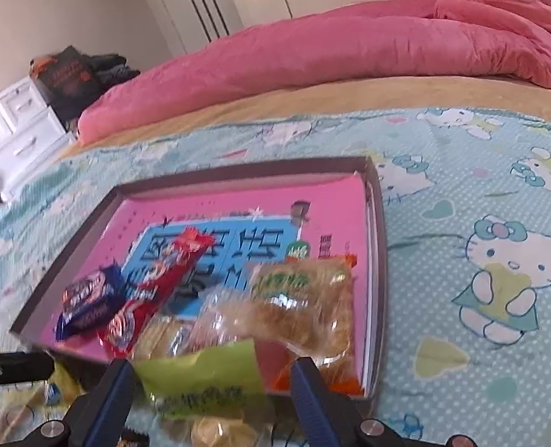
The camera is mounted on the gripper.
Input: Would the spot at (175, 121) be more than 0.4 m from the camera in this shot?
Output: Yes
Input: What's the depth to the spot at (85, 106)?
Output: 1.672 m
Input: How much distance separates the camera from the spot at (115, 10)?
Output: 2.193 m
